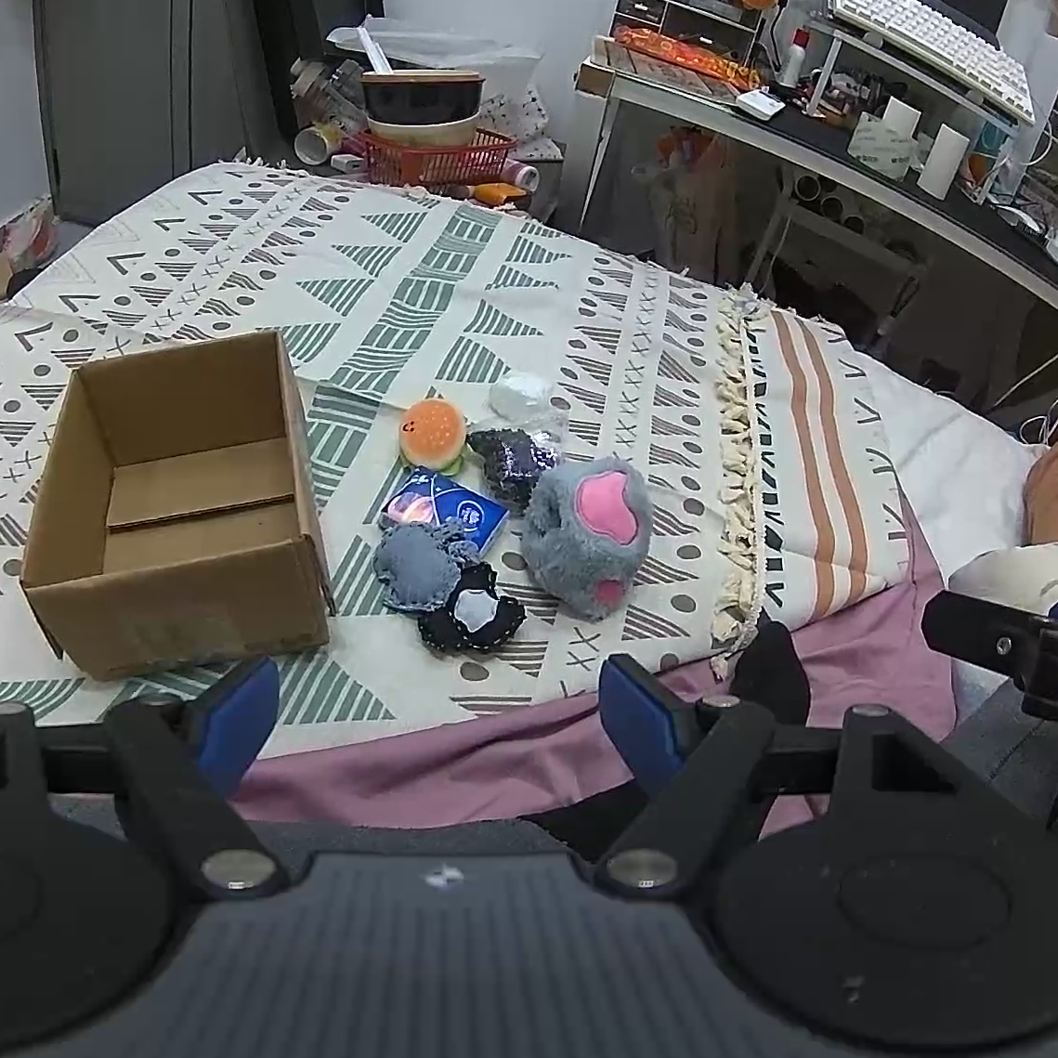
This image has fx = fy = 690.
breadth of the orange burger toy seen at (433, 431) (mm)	50
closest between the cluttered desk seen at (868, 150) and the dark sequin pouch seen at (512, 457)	dark sequin pouch
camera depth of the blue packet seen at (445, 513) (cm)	47.2
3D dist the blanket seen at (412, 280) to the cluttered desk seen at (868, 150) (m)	0.593
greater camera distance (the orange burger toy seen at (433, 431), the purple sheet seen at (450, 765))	orange burger toy
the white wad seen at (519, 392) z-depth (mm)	554
